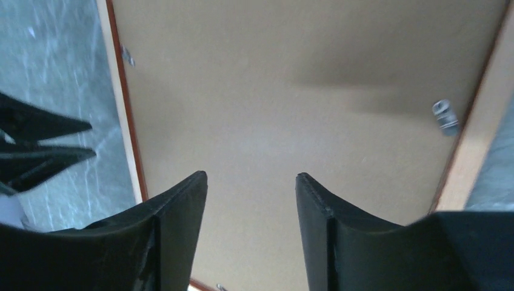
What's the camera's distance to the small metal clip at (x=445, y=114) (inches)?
roughly 6.6 inches
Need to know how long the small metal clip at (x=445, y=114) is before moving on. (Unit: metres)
roughly 0.025 metres
